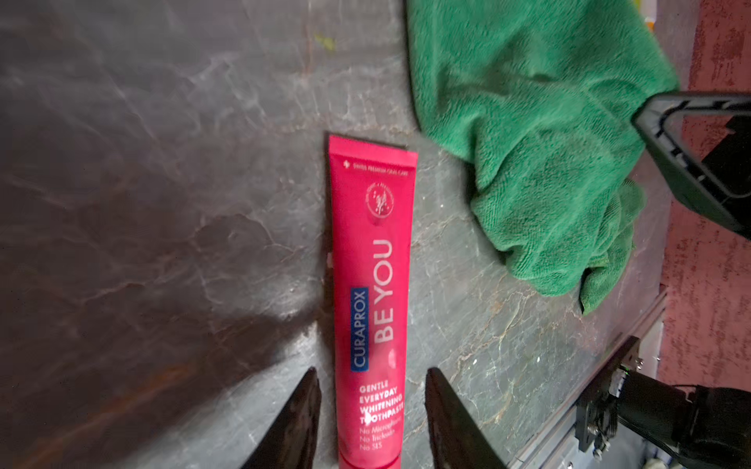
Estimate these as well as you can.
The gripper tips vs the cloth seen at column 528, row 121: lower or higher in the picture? In the picture, the gripper tips appear lower than the cloth seen at column 528, row 121.
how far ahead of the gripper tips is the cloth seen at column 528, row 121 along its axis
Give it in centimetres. 7.4cm in the pointing direction.
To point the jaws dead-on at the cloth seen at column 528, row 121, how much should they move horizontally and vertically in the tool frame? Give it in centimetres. It's 7.5cm right and 7.5cm up.
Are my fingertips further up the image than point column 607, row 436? Yes.
